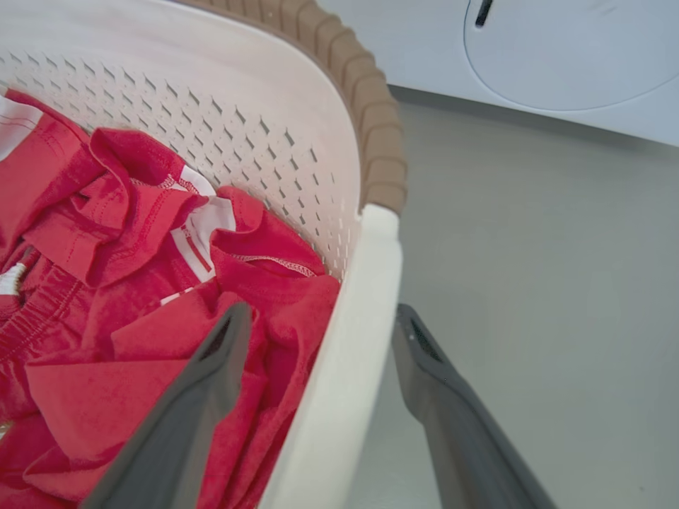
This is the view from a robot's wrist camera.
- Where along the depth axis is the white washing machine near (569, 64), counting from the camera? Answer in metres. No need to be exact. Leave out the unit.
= 0.17
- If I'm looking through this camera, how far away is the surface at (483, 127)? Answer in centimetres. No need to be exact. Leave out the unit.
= 21
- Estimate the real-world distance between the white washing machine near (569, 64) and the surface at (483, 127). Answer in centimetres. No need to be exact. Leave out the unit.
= 5
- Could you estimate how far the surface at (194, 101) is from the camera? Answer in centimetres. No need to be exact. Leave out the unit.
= 15
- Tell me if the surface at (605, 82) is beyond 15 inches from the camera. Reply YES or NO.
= NO
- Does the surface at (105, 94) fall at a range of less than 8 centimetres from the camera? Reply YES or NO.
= NO
